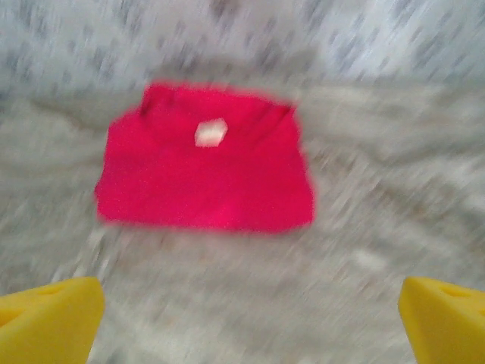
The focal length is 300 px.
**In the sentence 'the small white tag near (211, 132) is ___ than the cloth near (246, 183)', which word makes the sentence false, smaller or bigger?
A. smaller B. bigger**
B

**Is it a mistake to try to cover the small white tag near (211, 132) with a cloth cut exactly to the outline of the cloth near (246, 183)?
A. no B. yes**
A

